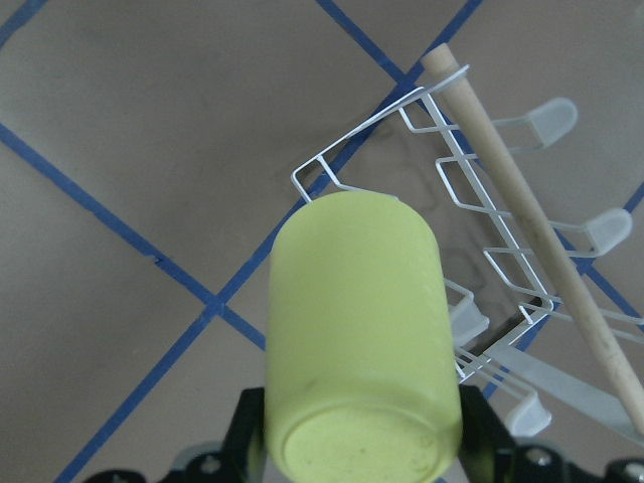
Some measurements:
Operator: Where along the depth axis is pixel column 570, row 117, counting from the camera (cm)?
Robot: Around 24.5cm
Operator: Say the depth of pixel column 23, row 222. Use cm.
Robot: Around 33.9cm
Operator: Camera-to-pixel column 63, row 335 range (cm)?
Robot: Around 35.0cm
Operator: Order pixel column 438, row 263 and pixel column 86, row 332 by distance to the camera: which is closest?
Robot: Pixel column 438, row 263
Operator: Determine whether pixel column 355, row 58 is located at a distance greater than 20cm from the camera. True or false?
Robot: True
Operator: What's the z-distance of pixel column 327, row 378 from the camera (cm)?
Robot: Around 12.4cm
